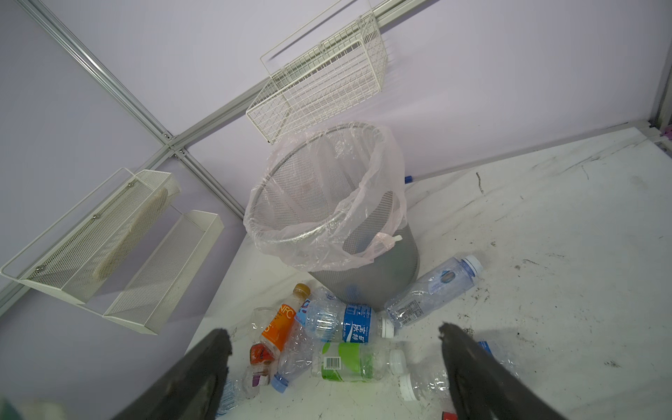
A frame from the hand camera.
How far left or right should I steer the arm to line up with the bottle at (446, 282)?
Maybe 21 cm to the right.
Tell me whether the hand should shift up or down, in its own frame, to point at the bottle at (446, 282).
It's down in the gripper's frame.
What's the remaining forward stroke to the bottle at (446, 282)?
Around 25 cm to go.
